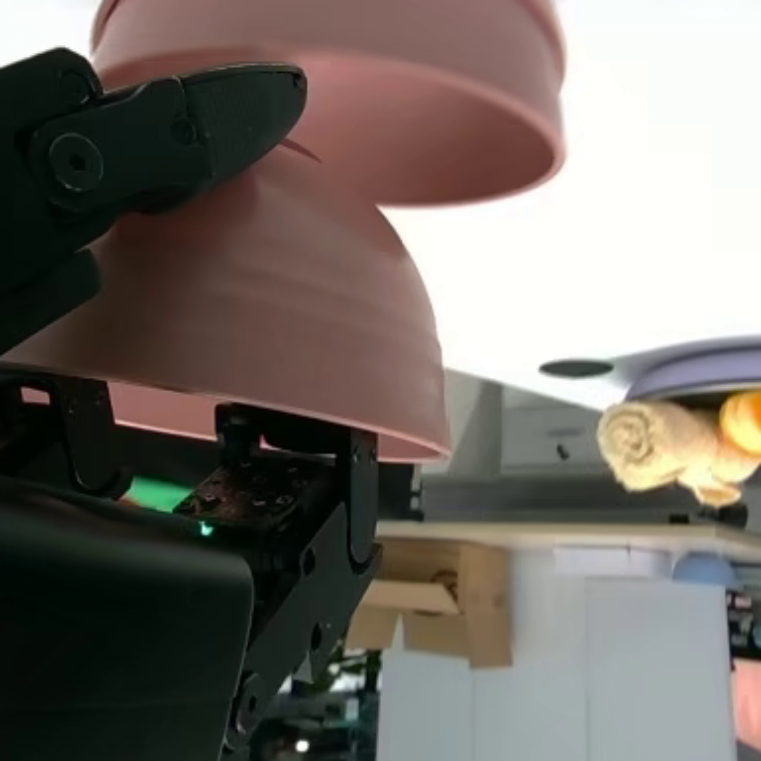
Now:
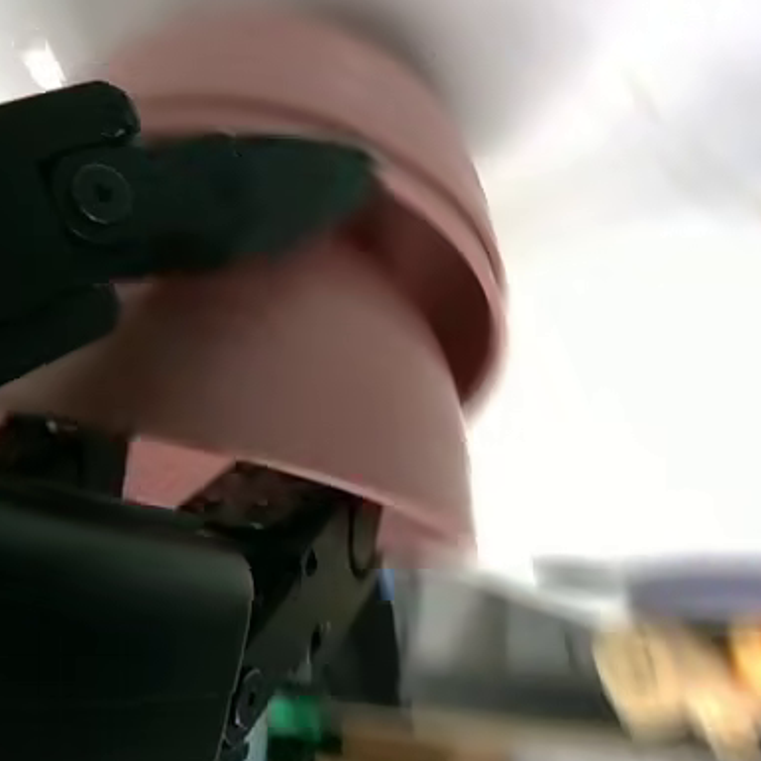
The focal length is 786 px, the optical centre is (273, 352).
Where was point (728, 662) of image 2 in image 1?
[715, 423]
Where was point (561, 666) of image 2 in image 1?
[554, 465]
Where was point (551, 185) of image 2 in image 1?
out of view
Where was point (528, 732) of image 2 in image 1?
[526, 524]
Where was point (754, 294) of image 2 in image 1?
[760, 59]
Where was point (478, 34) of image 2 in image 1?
out of view
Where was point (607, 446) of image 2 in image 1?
[613, 230]
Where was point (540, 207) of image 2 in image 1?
out of view
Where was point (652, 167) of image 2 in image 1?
out of view
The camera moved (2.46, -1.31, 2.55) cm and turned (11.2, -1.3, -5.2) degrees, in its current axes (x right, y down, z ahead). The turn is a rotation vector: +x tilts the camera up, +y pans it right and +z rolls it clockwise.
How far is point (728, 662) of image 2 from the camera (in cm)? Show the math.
Same point in image 1: (715, 423)
Lens distortion: small
Corrected for the turn = (715, 423) rotated by (-11.2, 1.3, 5.2) degrees = (743, 628)
Shift in y = 628 - 662 = -34 px
Pixels from centre = 628 - 352 = 276 px
Depth = (focal length * move down - pixels from centre * move ahead) / shift = (786 * (-1.31) - 276 * 2.55) / (-34) = (-1029.66 - 703.8) / (-34) = -1733.46 / (-34) = 51.0 cm
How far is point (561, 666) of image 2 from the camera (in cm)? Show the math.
Same point in image 1: (554, 465)
Lens distortion: small
Corrected for the turn = (554, 465) rotated by (-11.2, 1.3, 5.2) degrees = (570, 658)
Shift in x = 570 - 561 = 9 px, too small to triangulate
Estimated depth: about 156.0 cm
